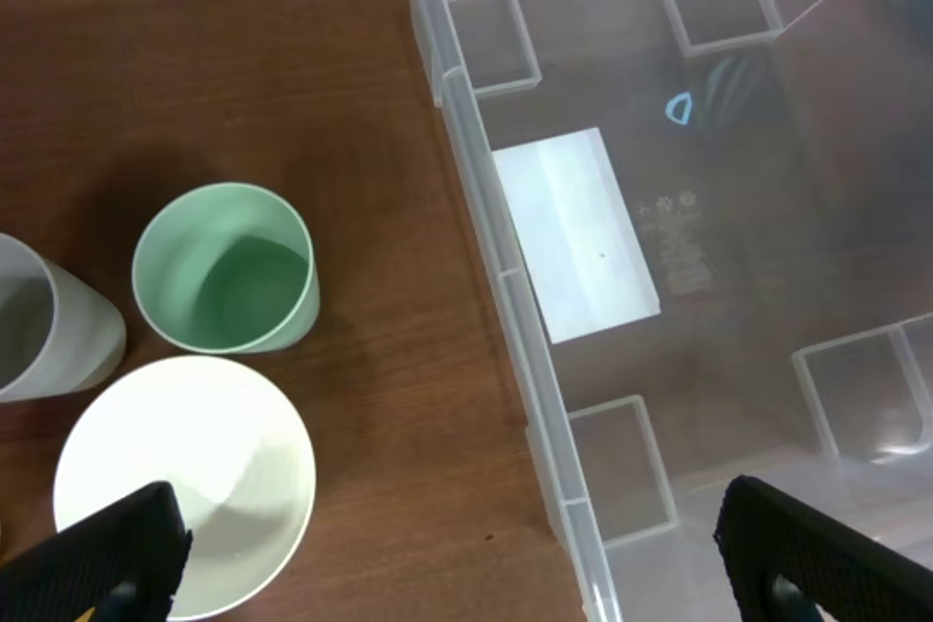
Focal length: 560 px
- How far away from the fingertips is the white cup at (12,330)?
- Approx. 318 millimeters.
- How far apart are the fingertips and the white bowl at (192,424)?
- Approx. 255 millimeters.
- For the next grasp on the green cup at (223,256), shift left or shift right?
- Left.
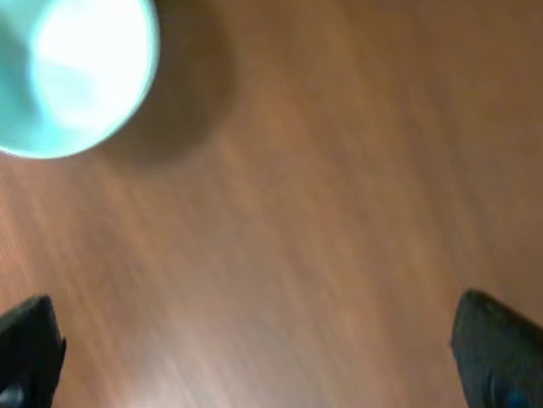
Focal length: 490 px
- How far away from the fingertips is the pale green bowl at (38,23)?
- Approx. 263 millimeters.
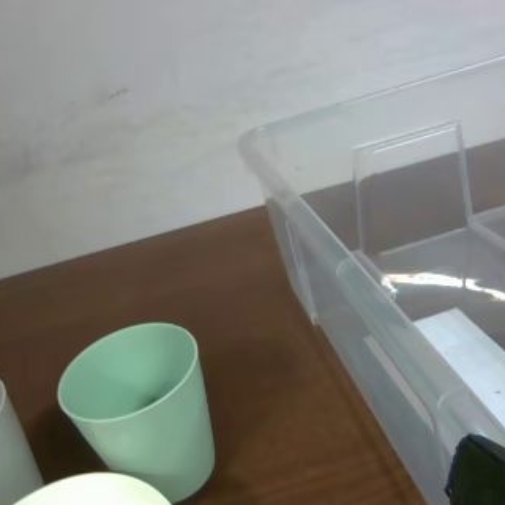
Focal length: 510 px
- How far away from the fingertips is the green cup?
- Approx. 228 millimeters.
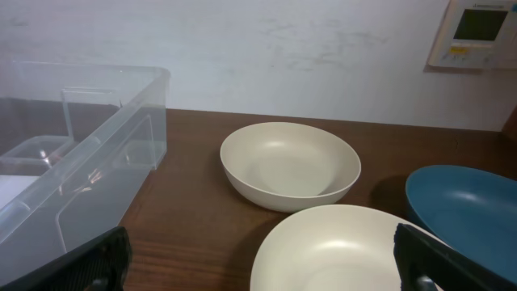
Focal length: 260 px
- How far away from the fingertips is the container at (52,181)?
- Approx. 178 millimeters.
